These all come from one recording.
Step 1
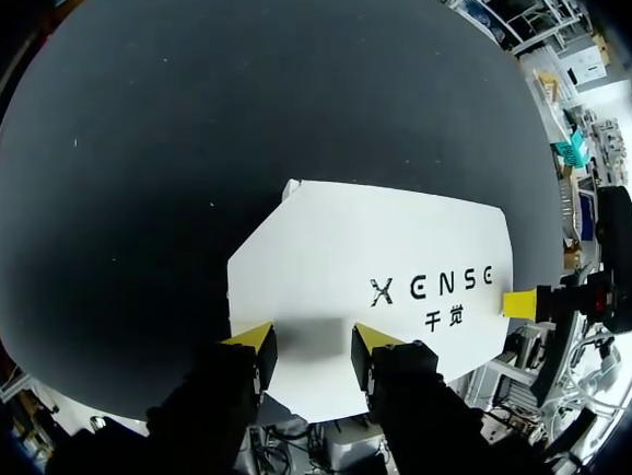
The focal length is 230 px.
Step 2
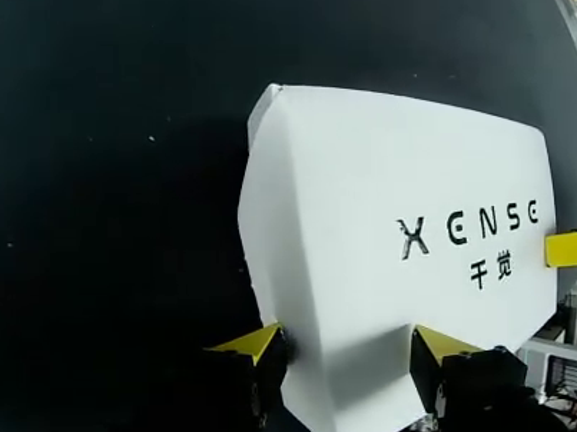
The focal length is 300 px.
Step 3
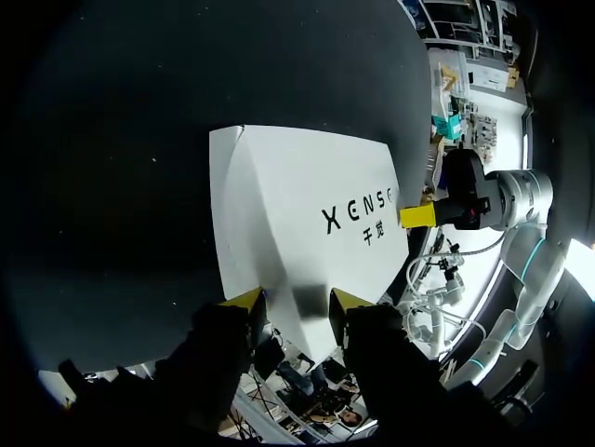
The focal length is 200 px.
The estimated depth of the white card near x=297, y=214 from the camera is 11.6 cm.
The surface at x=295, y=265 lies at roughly 11.0 cm from the camera.
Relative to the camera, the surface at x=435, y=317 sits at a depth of 99.0 cm.
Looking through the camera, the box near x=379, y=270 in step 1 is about 13.1 cm away.
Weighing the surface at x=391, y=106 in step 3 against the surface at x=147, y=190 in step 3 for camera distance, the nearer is the surface at x=147, y=190 in step 3.
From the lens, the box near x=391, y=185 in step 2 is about 10.6 cm away.
